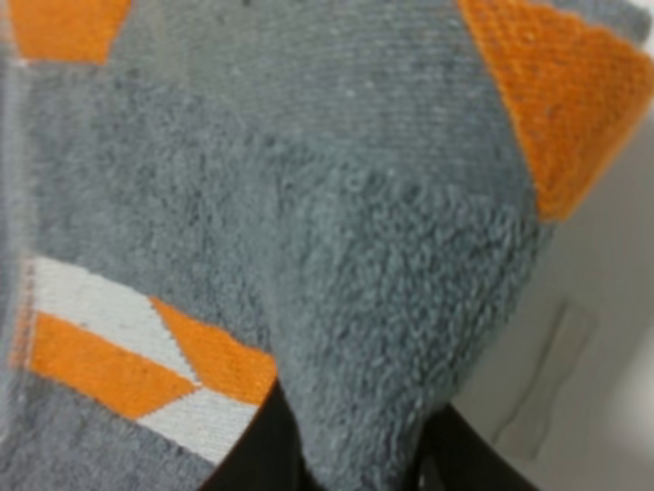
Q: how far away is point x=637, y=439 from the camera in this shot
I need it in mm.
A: 147
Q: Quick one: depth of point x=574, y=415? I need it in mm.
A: 150
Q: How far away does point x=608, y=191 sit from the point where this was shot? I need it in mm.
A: 138
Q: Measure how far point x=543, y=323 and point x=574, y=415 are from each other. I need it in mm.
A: 24
